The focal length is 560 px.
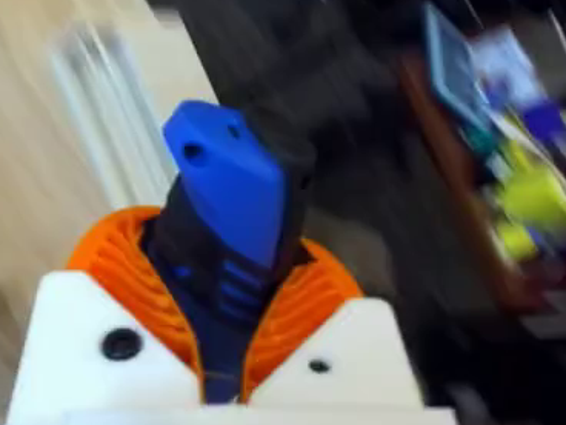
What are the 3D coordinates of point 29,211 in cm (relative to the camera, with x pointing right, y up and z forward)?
(-17.4, 0.0, 37.1)

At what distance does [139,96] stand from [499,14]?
3.216 metres

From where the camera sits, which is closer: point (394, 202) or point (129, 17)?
point (129, 17)

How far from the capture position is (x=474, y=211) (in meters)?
1.351

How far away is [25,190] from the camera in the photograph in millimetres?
373

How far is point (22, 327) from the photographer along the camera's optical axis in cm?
34.3

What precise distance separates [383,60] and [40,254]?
312.8 centimetres

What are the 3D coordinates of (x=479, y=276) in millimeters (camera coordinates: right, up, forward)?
(1085, -355, 3313)

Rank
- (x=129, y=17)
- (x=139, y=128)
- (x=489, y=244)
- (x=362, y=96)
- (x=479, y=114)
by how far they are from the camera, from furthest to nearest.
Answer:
(x=362, y=96) → (x=479, y=114) → (x=489, y=244) → (x=129, y=17) → (x=139, y=128)

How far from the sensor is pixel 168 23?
47.0 centimetres

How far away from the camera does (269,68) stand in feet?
7.750

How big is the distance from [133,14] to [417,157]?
2809 mm

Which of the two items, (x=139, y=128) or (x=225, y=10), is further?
(x=225, y=10)

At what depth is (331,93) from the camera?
270.4cm

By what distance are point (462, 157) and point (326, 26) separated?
171.2cm

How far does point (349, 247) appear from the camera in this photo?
219.8cm

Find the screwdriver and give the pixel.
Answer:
(222, 231)

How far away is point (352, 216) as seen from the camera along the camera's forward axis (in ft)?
8.157
